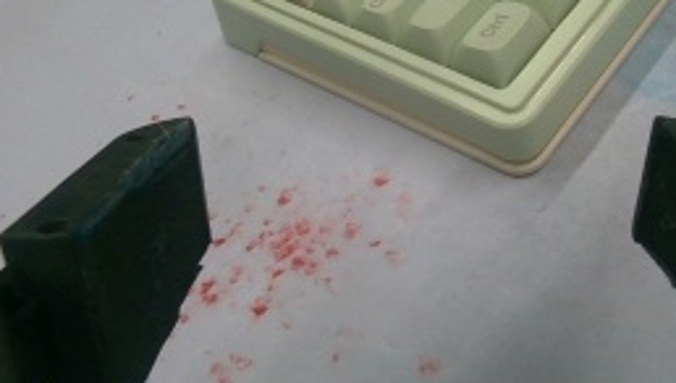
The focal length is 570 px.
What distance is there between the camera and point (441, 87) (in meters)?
0.150

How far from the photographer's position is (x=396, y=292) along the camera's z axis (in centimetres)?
14.7

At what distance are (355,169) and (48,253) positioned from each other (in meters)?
0.113

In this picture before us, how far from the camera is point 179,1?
0.279 metres

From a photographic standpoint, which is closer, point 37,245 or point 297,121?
point 37,245

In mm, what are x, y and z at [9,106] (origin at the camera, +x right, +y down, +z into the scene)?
(-156, -41, 287)

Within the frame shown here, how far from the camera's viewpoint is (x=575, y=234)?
13.5 cm

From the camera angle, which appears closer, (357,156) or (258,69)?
(357,156)

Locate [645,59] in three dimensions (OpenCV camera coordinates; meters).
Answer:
(0.087, -0.038, 0.153)

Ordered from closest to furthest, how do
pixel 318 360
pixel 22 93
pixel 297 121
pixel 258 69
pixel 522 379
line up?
pixel 522 379, pixel 318 360, pixel 297 121, pixel 258 69, pixel 22 93

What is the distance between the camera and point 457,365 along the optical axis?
130mm

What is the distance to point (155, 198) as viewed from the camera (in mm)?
89

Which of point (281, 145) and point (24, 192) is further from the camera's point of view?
point (24, 192)

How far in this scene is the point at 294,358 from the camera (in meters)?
0.149

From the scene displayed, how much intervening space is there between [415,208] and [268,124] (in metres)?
0.070

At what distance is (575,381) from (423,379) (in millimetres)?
34

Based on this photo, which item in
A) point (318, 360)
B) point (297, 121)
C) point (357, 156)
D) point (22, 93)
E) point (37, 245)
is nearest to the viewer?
point (37, 245)

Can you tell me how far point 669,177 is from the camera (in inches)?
3.46

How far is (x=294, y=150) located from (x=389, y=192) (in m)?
0.041

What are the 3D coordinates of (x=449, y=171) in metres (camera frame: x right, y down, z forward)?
(0.032, -0.006, 0.161)

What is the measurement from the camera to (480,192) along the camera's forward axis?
15.3cm

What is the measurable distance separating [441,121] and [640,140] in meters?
0.053

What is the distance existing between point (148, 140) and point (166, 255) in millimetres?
19
